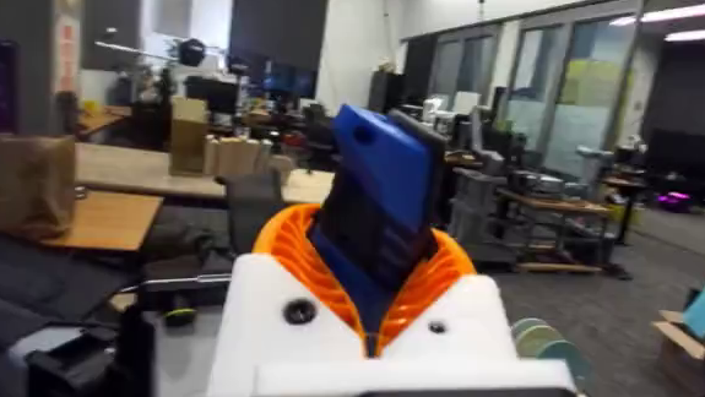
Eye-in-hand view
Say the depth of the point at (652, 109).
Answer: 6.4 metres
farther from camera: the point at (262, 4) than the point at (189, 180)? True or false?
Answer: true
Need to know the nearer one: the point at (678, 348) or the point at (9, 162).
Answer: the point at (9, 162)
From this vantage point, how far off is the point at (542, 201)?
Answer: 4.4 metres
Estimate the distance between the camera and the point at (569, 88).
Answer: 5.7 metres
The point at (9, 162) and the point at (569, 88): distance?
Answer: 6.0 metres
